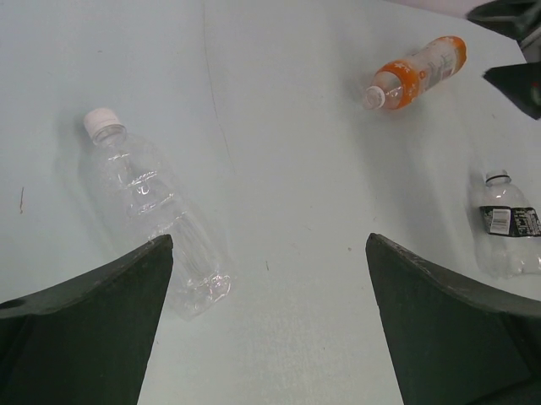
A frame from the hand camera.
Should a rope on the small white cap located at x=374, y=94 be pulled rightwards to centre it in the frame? No
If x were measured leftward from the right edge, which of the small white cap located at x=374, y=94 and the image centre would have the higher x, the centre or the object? The centre
